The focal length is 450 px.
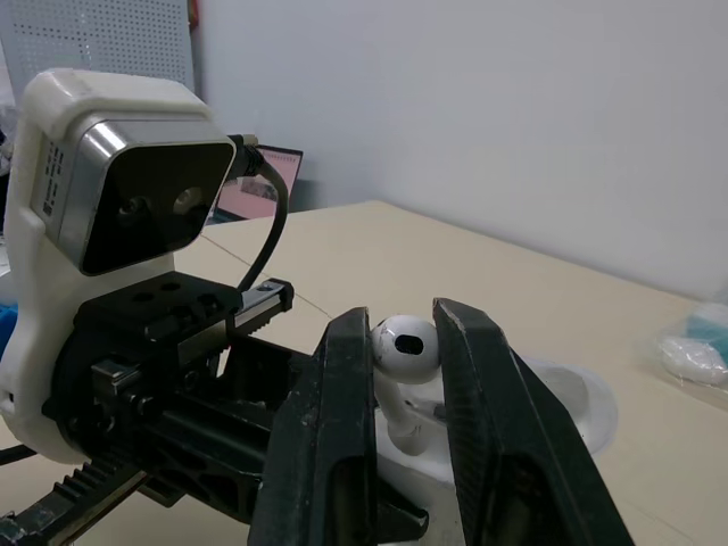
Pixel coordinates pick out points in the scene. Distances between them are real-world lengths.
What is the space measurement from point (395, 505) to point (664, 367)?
1.324ft

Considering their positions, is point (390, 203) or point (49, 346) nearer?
point (49, 346)

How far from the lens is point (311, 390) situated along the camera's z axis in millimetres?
70

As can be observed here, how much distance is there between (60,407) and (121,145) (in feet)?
0.247

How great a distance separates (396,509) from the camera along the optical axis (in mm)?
94

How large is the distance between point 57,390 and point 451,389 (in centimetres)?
10.9

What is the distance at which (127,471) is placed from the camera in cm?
11.7

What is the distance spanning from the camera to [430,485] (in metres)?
0.093

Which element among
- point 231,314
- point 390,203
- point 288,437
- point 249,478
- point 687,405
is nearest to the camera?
point 288,437

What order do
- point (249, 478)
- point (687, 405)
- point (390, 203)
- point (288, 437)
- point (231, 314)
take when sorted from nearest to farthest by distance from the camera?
1. point (288, 437)
2. point (249, 478)
3. point (231, 314)
4. point (687, 405)
5. point (390, 203)

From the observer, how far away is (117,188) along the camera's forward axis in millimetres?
101

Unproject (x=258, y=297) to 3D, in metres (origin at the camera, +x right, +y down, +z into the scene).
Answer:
(-0.039, 0.008, 0.161)

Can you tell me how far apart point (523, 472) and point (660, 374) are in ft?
1.345

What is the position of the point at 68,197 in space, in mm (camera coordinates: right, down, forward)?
(-68, -18, 102)

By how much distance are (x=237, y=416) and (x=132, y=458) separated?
3.3 centimetres

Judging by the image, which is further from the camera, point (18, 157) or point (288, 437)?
point (18, 157)

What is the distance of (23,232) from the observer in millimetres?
110

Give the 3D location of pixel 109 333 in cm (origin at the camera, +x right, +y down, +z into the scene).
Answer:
(-6.8, 1.6, 11.7)

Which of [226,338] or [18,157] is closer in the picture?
[18,157]

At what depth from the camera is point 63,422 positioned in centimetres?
12.0

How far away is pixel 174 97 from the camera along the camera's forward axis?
11.7cm

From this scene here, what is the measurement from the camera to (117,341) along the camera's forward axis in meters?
0.117

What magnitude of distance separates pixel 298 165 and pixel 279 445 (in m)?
0.952
